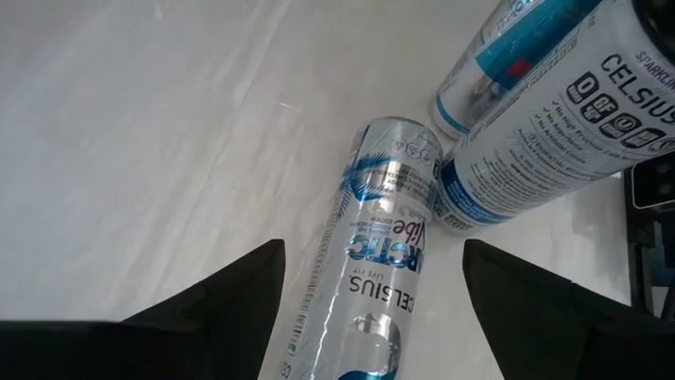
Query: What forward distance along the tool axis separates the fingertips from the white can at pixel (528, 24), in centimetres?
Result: 10.8cm from the fingertips.
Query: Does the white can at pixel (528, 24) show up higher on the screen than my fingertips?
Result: Yes.
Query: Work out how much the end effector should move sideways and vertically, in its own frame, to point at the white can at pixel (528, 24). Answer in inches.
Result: It's 3.6in to the right and 3.1in up.
